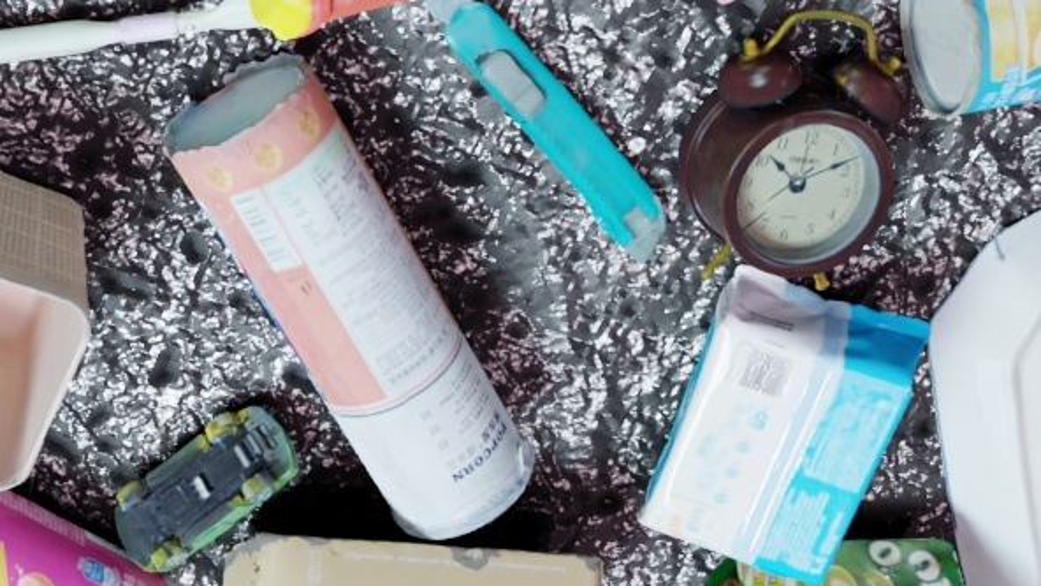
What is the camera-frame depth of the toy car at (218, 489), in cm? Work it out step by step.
Opposite edges: (124, 549), (282, 429)
Physical span across the line of sight ≈ 9.1 cm
Span in the image = √((282 − 124)² + (549 − 429)²) = 198 px
Focal length ≈ 1610 px
Depth = focal length × physical span / span in the image = 1610 × 9.1 / 198 = 74.0 cm
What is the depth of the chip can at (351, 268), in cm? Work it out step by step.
Opposite edges: (222, 87), (495, 519)
Physical span across the line of sight ≈ 21.7 cm
Span in the image = √((495 − 222)² + (519 − 87)²) = 511 px
Depth = focal length × physical span / span in the image = 1610 × 21.7 / 511 = 68.4 cm
